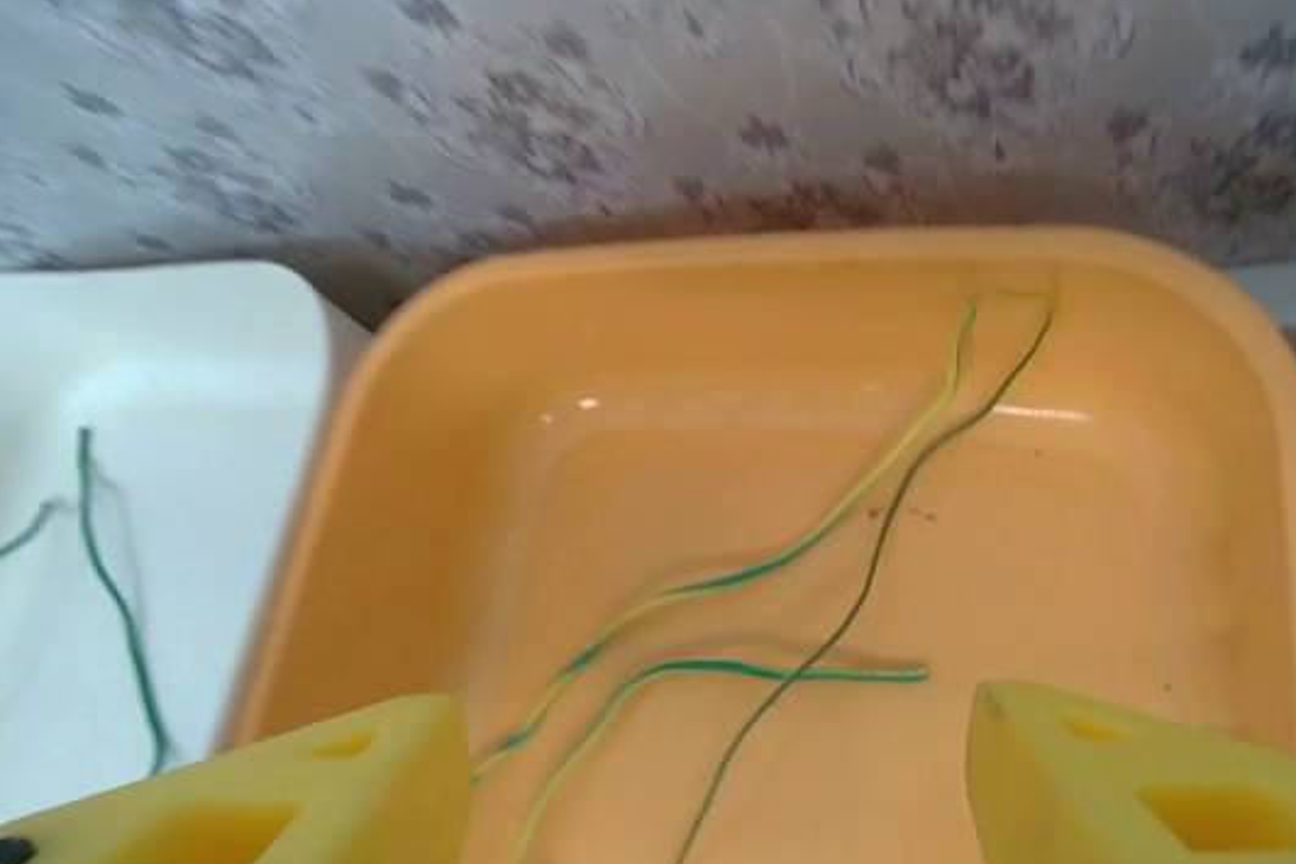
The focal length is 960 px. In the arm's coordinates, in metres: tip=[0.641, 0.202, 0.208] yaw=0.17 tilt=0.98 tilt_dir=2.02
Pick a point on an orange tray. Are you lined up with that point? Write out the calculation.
Orange tray: pixel (586, 430)
Going straight down, the gripper lands at: (984, 810)
Error right in the image ≈ -0.111 m
Error up in the image ≈ 0.118 m
Image right, in the arm's axes = (cos(yaw), sin(yaw)) = (cos(0.17), sin(0.17)) = (0.986, 0.169)
Image up, in the arm's axes = (-sin(yaw), cos(yaw)) = (-0.169, 0.986)
Move = error right * image right + error up * image up = -0.111 * (0.986, 0.169) + 0.118 * (-0.169, 0.986) = (-0.129, 0.098) m
Target = tip + move = (0.641, 0.202) + (-0.129, 0.098) = (0.512, 0.300) m
Length of the move = sqrt((-0.129)^2 + 0.098^2) = 0.162 m
Lined up (within 0.02 m)? 0.162 >= 0.02, so no
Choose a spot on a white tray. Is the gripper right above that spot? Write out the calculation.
White tray: pixel (201, 372)
Going straight down, the gripper lands at: (984, 810)
Error right in the image ≈ -0.291 m
Error up in the image ≈ 0.174 m
Image right, in the arm's axes = (cos(yaw), sin(yaw)) = (cos(0.17), sin(0.17)) = (0.986, 0.169)
Image up, in the arm's axes = (-sin(yaw), cos(yaw)) = (-0.169, 0.986)
Move = error right * image right + error up * image up = -0.291 * (0.986, 0.169) + 0.174 * (-0.169, 0.986) = (-0.316, 0.122) m
Target = tip + move = (0.641, 0.202) + (-0.316, 0.122) = (0.325, 0.324) m
Length of the move = sqrt((-0.316)^2 + 0.122^2) = 0.339 m
Lined up (within 0.02 m)? 0.339 >= 0.02, so no
